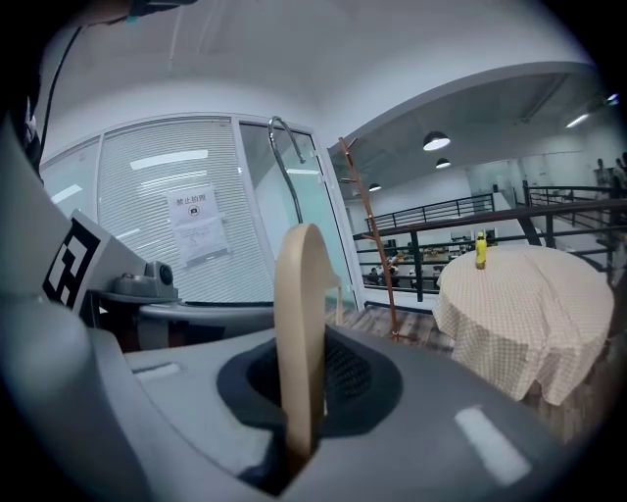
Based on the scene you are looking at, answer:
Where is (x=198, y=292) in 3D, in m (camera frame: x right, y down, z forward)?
(-0.772, 0.295, 0.821)

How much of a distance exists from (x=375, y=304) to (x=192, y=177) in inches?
94.54

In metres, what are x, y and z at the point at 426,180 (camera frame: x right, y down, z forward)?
(4.836, -2.908, 5.118)

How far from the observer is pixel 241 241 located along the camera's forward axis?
1050 mm

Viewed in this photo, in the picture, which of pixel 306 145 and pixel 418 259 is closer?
pixel 418 259

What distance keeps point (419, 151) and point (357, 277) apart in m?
6.039

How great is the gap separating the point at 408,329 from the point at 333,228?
4.736ft

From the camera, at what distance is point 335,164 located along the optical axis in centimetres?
501.0

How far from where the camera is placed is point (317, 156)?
5.487 feet

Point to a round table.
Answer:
[534, 304]

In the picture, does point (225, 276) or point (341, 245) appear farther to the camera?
point (341, 245)

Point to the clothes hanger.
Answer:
(299, 294)

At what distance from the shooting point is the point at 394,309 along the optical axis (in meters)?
1.027

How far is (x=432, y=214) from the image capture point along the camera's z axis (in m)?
5.516

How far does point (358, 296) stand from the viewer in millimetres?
1908

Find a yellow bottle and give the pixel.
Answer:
(481, 250)

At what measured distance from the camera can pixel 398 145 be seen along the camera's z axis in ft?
14.215

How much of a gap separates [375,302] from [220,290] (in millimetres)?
1846

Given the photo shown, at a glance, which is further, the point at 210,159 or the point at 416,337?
the point at 416,337

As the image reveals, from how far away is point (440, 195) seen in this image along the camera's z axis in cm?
492.5
